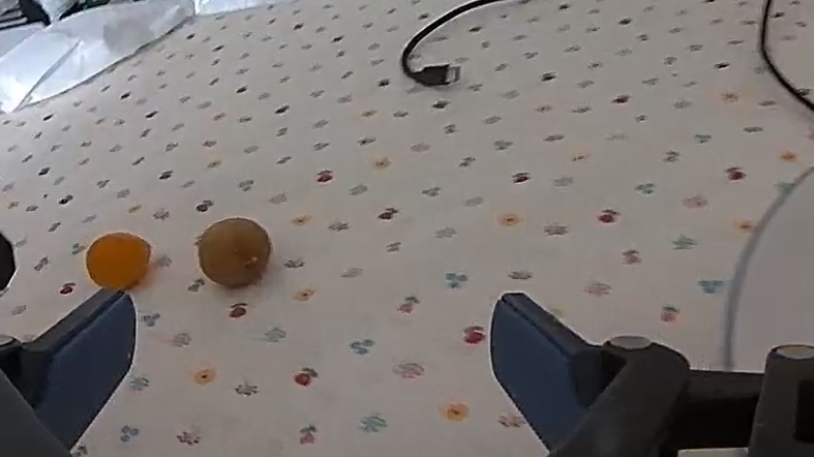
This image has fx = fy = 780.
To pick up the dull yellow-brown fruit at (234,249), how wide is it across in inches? 1.1
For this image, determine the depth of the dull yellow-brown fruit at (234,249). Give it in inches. 11.5
